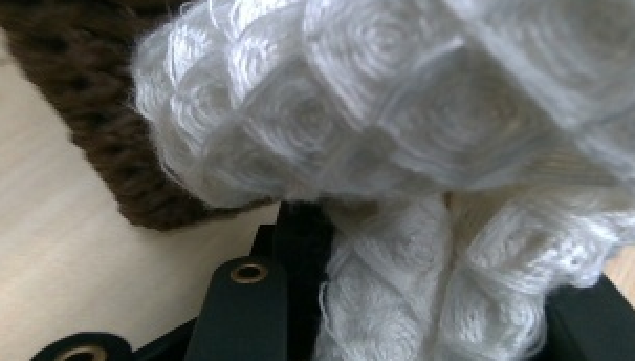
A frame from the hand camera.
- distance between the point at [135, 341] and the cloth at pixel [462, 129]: 12.4 centimeters.
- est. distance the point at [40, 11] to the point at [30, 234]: 9.9 centimeters.
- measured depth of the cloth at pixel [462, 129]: 5.1 centimeters.
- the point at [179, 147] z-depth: 6.3 centimeters.
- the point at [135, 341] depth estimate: 13.8 centimeters.
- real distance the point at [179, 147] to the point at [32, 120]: 13.3 centimeters.
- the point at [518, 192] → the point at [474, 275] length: 1.4 centimeters.
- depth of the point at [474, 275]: 6.4 centimeters.
